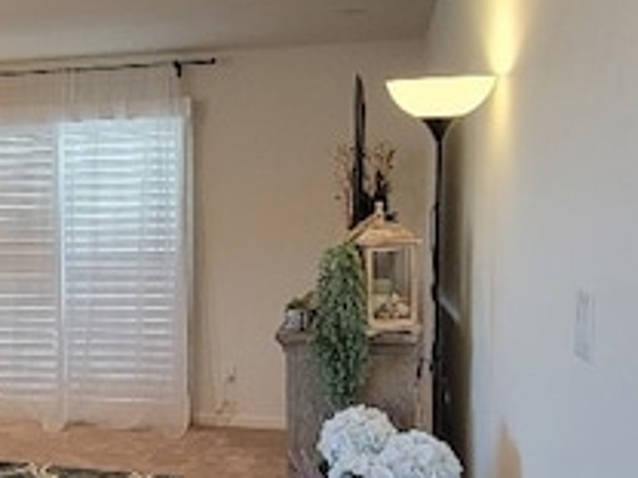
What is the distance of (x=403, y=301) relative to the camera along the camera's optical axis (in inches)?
138

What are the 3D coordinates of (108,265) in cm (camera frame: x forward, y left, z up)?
(612, 134, -17)

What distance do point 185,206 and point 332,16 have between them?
5.03 feet

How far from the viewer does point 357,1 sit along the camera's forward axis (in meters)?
4.92

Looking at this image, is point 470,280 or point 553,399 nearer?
point 553,399

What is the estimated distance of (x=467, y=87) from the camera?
3.01 m

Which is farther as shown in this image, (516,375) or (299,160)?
(299,160)

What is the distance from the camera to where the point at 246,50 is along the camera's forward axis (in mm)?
6139

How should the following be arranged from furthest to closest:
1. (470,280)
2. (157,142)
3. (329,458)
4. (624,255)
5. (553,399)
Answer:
1. (157,142)
2. (470,280)
3. (329,458)
4. (553,399)
5. (624,255)

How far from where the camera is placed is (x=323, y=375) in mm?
3253

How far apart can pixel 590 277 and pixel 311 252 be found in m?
4.42

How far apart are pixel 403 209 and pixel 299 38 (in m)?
1.20

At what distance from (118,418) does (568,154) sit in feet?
15.2

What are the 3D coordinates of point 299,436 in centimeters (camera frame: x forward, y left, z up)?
(340, 8, -68)

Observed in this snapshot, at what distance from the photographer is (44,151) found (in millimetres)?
6113

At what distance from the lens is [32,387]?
6.19 meters

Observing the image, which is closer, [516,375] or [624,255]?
[624,255]

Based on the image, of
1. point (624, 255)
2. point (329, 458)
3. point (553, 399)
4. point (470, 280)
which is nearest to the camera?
point (624, 255)

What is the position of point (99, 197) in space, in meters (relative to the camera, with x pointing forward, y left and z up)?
(6.11, 1.40, 0.27)

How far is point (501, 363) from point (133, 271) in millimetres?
3652

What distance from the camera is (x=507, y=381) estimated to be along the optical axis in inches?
108

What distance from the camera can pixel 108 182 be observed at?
6113mm

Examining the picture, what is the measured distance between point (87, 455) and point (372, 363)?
2681mm
